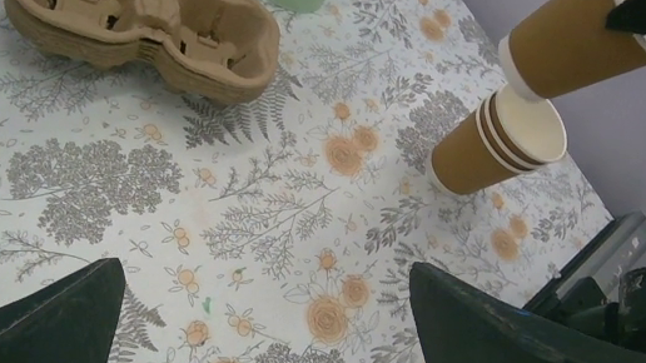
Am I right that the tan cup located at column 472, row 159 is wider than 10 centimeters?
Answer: nope
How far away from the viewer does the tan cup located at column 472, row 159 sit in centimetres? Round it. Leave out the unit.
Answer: 49
